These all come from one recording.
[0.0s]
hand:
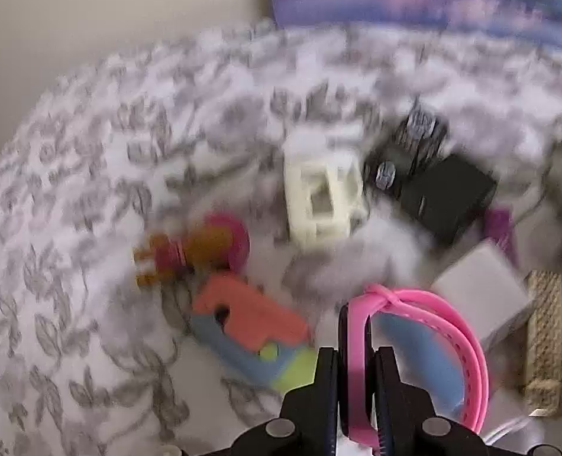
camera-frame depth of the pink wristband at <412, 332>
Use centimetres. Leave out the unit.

15.7

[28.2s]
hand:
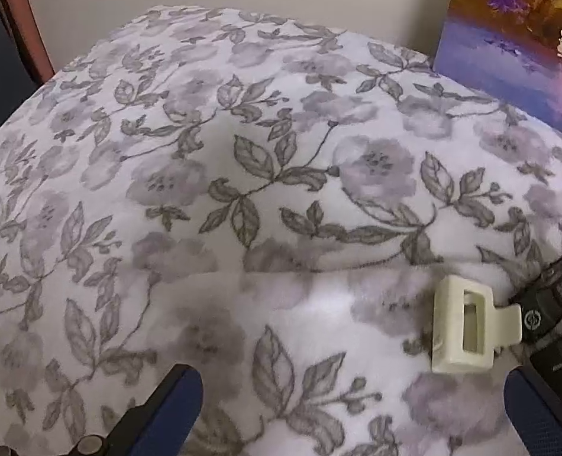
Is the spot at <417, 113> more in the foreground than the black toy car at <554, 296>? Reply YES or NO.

NO

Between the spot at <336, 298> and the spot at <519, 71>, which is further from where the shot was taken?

spot at <519, 71>

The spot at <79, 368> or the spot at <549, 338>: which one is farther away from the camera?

spot at <79, 368>

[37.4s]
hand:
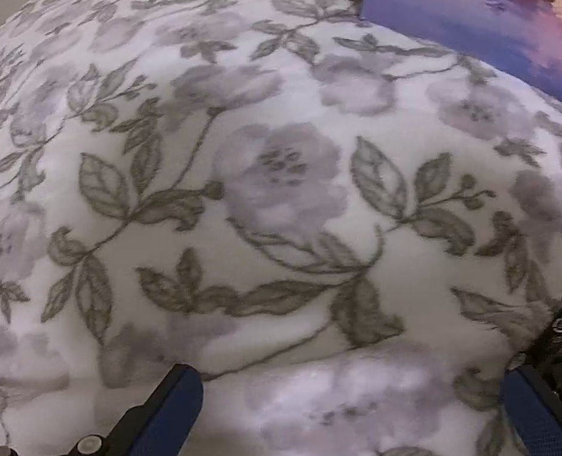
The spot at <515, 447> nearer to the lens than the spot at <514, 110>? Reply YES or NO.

YES

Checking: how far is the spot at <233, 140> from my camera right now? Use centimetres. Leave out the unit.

19.0

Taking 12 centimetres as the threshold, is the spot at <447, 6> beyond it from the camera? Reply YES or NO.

YES

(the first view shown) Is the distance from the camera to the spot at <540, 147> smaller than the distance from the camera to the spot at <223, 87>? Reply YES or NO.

YES

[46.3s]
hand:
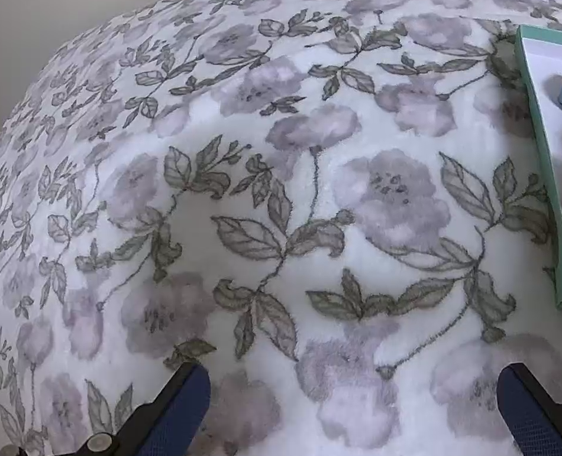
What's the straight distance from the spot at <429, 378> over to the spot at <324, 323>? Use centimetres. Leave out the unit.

6.5

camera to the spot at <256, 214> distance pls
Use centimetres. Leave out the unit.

24.2

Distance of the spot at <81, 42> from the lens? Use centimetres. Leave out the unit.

55.8

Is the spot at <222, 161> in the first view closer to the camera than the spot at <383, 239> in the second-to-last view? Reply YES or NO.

NO

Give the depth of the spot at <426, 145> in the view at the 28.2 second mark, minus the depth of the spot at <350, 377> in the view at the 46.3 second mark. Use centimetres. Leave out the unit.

10.5

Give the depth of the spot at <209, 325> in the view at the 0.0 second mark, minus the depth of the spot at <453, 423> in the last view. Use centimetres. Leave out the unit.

5.8

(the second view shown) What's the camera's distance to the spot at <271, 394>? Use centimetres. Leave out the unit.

19.4

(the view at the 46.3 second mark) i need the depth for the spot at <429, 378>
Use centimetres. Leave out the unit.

16.4

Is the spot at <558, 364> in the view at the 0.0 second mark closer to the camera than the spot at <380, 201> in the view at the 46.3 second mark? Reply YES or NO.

YES

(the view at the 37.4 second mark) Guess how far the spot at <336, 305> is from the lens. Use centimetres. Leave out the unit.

14.6

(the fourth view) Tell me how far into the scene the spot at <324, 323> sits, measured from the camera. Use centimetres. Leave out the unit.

19.5

